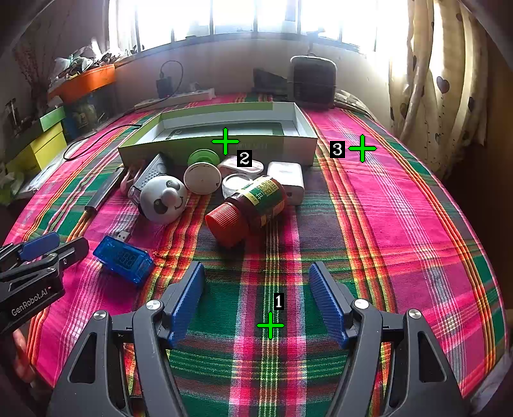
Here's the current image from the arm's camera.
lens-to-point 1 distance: 10 cm
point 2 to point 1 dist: 17 cm
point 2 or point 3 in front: point 2
